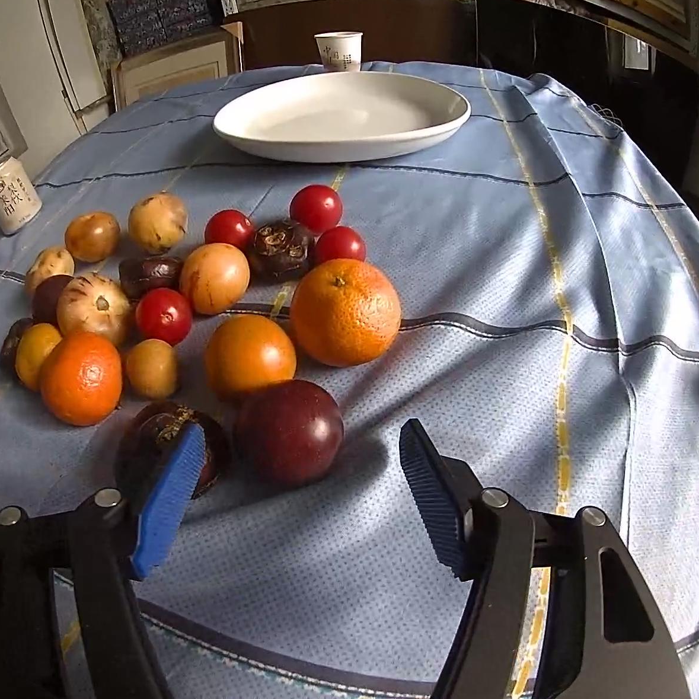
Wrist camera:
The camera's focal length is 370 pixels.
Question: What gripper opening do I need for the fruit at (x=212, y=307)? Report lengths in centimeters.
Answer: 3.8 cm

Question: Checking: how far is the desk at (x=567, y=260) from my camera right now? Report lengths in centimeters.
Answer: 17.7 cm

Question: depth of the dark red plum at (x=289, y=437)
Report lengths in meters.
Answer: 0.114 m

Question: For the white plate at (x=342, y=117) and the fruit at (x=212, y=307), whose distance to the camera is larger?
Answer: the white plate

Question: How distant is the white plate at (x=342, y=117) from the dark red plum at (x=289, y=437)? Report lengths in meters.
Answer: 0.357 m

